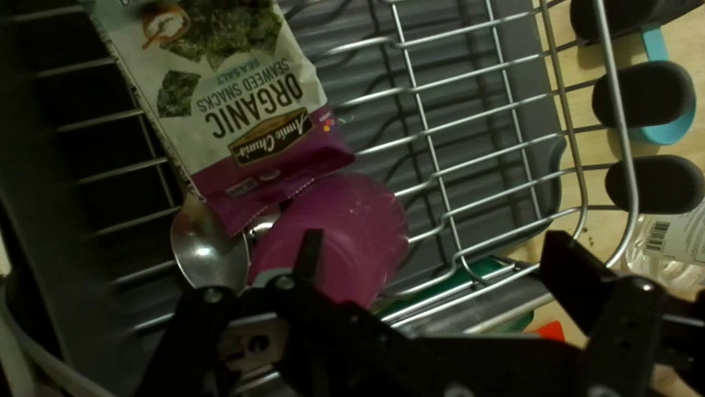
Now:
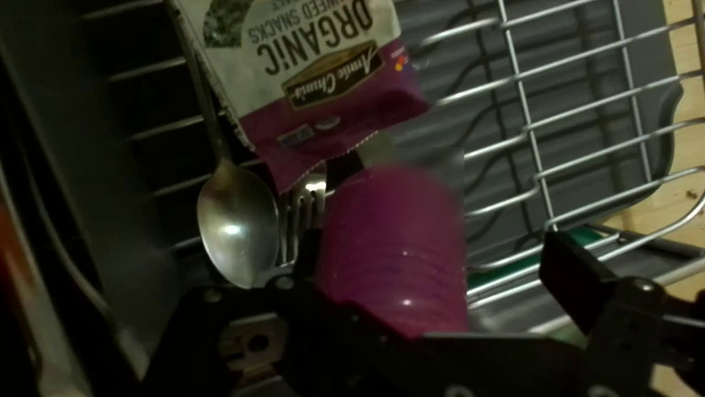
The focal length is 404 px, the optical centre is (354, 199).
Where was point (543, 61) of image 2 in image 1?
[450, 118]
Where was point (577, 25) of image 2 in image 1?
[478, 88]
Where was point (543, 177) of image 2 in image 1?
[451, 216]
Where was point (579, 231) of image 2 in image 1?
[485, 261]
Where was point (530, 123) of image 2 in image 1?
[438, 171]
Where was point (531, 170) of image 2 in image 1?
[442, 210]
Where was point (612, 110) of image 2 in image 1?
[511, 158]
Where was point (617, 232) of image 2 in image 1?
[513, 263]
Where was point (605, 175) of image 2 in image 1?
[507, 213]
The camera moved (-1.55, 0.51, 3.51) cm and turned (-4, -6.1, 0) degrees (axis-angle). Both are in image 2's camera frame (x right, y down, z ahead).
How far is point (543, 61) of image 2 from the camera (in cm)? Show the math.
Same point in image 1: (450, 118)
Lens distortion: small
With the camera's turn undone = (450, 118) rotated by (4, 6.1, 0) degrees = (499, 85)
Disparity in x = 499 - 543 = -44 px
Pixels from centre = 499 - 354 = 145 px
Depth = (focal length * move right - pixels from centre * move ahead) / disparity = (404 * (-1.55) - 145 * 3.51) / (-44) = (-626.2 - 508.95) / (-44) = -1135.15 / (-44) = 25.8 cm
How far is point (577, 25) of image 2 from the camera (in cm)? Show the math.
Same point in image 1: (478, 88)
Lens distortion: small
With the camera's turn undone = (478, 88) rotated by (4, 6.1, 0) degrees = (530, 52)
Disparity in x = 530 - 577 = -47 px
Pixels from centre = 530 - 354 = 176 px
Depth = (focal length * move right - pixels from centre * move ahead) / disparity = (404 * (-1.55) - 176 * 3.51) / (-47) = (-626.2 - 617.76) / (-47) = -1243.96 / (-47) = 26.5 cm
